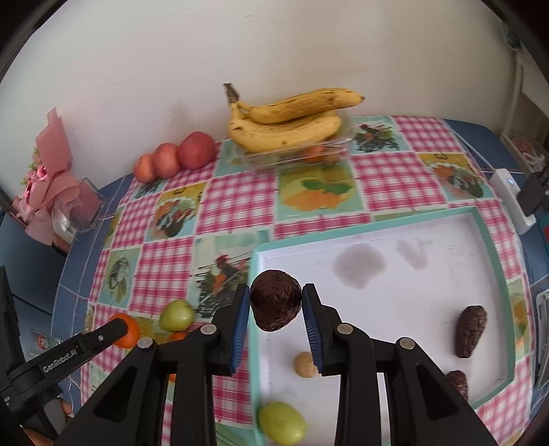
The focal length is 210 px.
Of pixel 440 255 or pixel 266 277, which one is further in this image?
pixel 440 255

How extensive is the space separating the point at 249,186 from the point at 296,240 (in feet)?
0.464

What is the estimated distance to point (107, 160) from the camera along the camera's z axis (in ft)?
1.524

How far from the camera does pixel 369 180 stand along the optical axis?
26.7 cm

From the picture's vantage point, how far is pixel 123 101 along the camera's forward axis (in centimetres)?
32.1

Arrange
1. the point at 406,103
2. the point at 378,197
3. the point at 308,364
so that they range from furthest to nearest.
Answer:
the point at 406,103 → the point at 378,197 → the point at 308,364

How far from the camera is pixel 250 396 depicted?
0.582 feet

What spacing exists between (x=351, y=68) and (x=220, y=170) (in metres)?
0.323

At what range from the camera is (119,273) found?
317mm

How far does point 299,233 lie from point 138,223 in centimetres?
32.3

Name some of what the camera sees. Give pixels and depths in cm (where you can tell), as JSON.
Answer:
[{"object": "small tan fruit", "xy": [304, 364], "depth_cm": 16.4}, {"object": "dark wrinkled fruit", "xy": [275, 300], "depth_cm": 11.4}, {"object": "green fruit", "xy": [282, 422]}, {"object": "white tray", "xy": [395, 292], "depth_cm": 19.0}, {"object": "clear plastic box", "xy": [302, 154]}, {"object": "pink bouquet box", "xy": [58, 202]}]

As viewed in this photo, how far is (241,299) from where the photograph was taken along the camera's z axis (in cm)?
9.8

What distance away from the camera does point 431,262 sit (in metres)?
0.189

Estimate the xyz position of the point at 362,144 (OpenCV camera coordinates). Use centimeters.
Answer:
(15.4, -15.9, 31.7)

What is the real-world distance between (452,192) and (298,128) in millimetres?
242

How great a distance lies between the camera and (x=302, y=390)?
0.550ft

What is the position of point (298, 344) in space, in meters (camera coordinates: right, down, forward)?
(0.025, 0.111, 0.193)
